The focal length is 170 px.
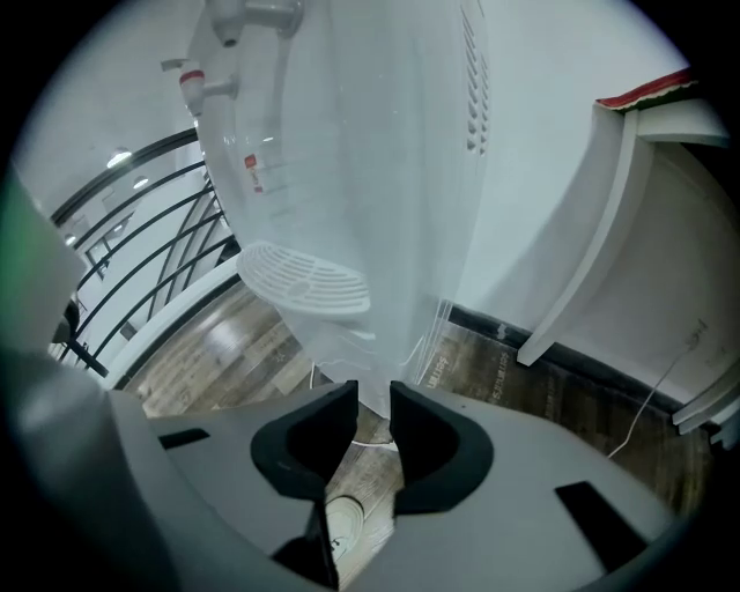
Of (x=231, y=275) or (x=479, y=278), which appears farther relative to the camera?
(x=231, y=275)

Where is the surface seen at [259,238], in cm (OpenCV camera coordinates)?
(-16.1, -8.8, 21.7)

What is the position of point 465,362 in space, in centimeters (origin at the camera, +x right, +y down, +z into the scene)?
(30.1, 20.3, 50.9)

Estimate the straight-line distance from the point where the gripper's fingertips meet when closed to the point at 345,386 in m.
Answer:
0.013

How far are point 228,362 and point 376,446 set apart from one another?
2.124 ft

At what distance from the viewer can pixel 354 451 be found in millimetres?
365

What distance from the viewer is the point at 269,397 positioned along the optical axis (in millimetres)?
481

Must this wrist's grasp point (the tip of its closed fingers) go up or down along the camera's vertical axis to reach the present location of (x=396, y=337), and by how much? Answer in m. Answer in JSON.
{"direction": "up", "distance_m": 0.026}

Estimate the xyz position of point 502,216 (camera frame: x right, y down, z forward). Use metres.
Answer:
(0.324, -0.208, 0.352)

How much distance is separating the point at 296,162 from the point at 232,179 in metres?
0.151

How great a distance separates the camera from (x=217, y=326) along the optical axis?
0.725 metres

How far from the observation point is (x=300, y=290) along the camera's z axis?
13.5cm

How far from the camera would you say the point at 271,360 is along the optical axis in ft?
1.908

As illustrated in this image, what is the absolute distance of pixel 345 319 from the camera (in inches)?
4.70

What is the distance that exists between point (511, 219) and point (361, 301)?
459 mm

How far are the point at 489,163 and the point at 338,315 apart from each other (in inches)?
18.61

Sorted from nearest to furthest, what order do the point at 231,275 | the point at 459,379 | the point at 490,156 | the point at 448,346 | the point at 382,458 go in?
the point at 490,156, the point at 382,458, the point at 459,379, the point at 448,346, the point at 231,275

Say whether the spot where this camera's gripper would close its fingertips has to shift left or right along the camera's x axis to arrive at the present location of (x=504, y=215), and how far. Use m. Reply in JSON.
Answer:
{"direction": "right", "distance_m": 0.334}

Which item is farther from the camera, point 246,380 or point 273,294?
point 246,380

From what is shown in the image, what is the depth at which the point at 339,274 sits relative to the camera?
140 mm

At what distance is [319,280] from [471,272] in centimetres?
49.8

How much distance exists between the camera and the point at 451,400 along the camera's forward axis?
81 millimetres

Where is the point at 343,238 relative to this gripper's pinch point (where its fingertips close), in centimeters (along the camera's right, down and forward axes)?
(-1.4, -9.7, 1.5)

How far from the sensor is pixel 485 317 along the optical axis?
52.9 cm

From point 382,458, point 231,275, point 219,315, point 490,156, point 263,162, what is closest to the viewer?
point 263,162

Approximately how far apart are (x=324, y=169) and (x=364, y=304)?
9.2cm
